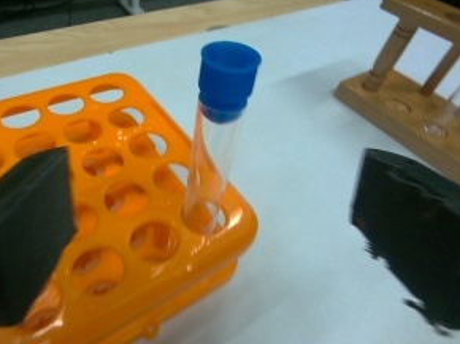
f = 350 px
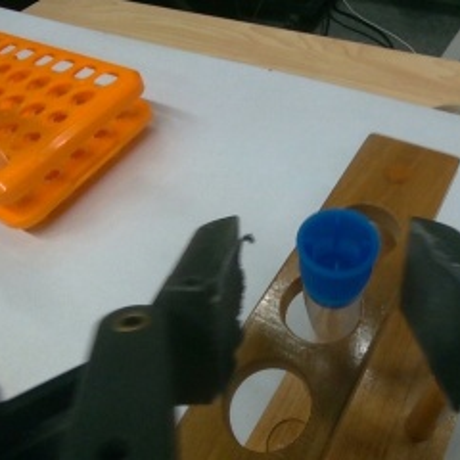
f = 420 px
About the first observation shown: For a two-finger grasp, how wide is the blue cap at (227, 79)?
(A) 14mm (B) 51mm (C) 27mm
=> A
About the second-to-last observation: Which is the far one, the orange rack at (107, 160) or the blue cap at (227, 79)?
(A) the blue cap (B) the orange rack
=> B
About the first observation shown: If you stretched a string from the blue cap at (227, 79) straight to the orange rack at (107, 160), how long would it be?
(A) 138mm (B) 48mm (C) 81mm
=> C
